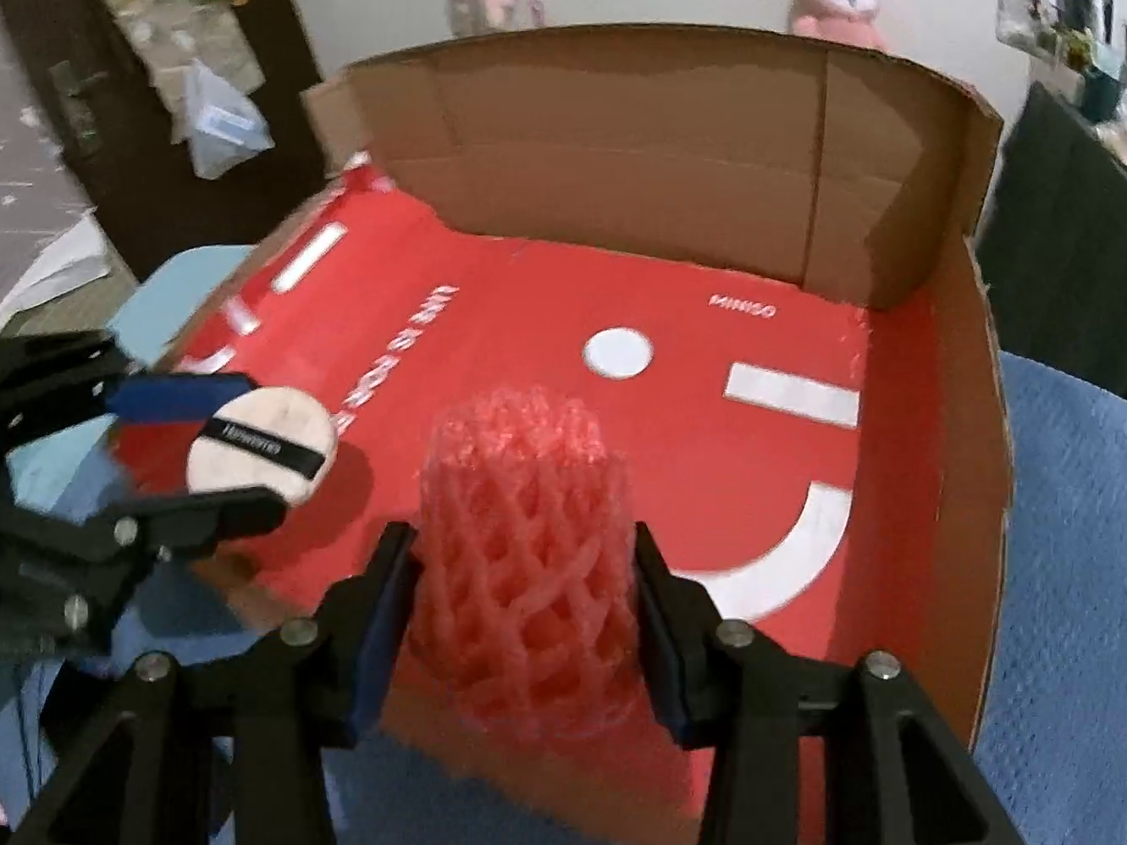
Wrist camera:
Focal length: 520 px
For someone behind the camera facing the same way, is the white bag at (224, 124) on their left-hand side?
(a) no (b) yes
(b)
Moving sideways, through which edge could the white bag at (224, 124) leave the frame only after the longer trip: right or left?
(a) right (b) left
(a)
